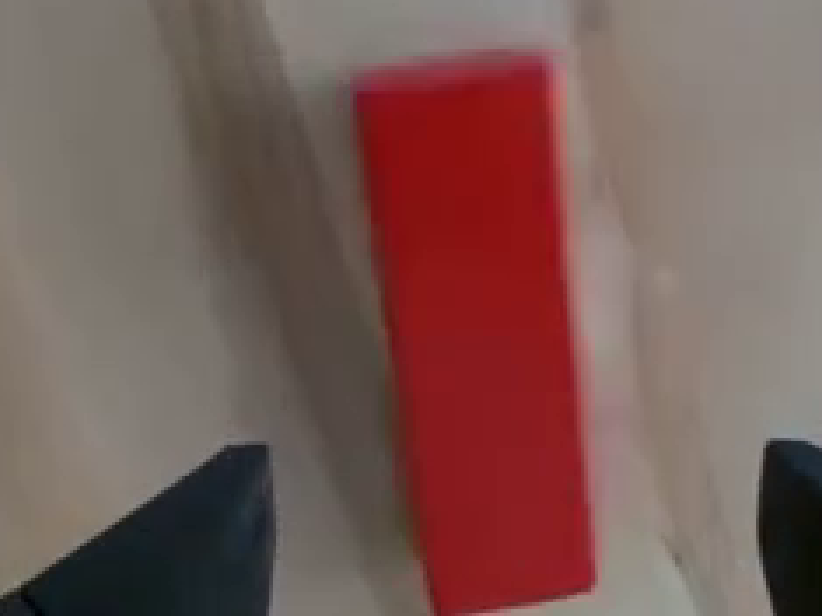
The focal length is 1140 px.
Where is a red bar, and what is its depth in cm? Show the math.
Pixel: (473, 330)
Opposite edges: (385, 343), (580, 323)
Apparent size = sqrt((580 - 385)^2 + (343 - 323)^2) = 196 px
Physical size ≈ 2.6 cm
Distance from the camera = focal length * physical size / apparent size = 1140 * 2.6 / 196 = 15.1 cm
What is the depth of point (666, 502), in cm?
17.8
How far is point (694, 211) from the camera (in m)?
0.164
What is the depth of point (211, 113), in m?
0.150
